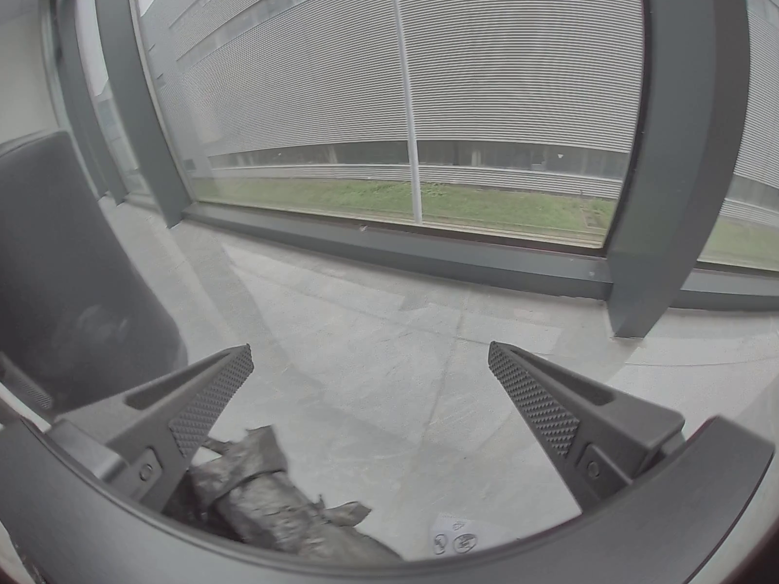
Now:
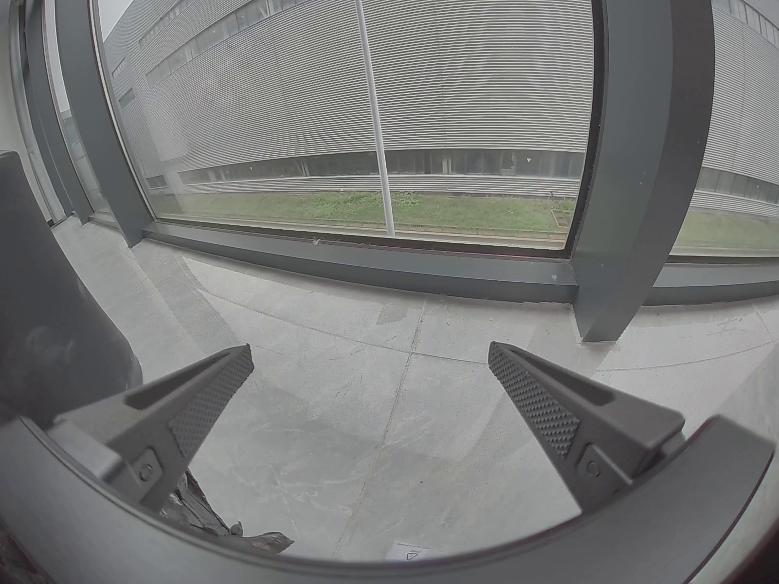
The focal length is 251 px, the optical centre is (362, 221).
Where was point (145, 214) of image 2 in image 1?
[183, 196]
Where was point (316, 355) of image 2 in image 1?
[368, 335]
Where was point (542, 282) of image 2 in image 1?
[583, 276]
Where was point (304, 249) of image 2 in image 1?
[353, 235]
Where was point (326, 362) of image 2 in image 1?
[379, 343]
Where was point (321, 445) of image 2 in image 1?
[377, 420]
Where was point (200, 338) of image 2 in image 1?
[249, 317]
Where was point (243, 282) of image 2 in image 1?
[289, 264]
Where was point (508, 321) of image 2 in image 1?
[549, 312]
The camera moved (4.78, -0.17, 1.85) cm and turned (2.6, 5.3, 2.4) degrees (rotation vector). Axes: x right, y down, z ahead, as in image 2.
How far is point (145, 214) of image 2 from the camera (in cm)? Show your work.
Same point in image 1: (183, 196)
Lens distortion: too large to triangulate
Depth by eye: about 74.5 cm
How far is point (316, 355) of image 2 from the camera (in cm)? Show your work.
Same point in image 1: (368, 335)
Lens distortion: too large to triangulate
Depth by eye: about 31.5 cm
